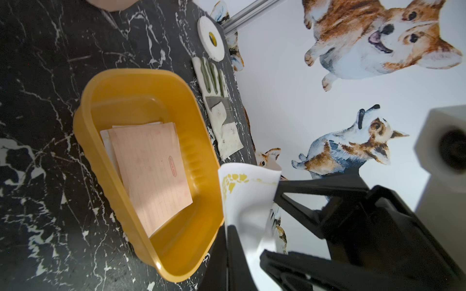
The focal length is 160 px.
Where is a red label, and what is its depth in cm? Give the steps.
Position in the image: (170, 159)
Edge pixels: (169, 156), (175, 176)
Size in the image = √((175 − 169)² + (176 − 156)²) = 21 px
Real size ≈ 3.2 cm
Distance from the camera = focal length × real size / size in the image = 160 × 3.2 / 21 = 24.4 cm
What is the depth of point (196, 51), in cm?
41.9
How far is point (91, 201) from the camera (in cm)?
18.2
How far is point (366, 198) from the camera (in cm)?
12.8
